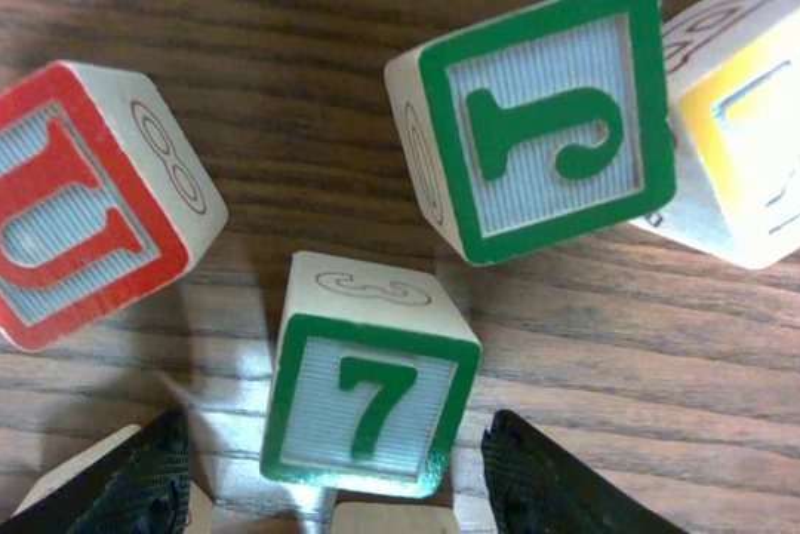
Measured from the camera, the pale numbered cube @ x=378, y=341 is 70 millimeters away.
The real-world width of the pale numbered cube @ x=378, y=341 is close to 29 millimeters.
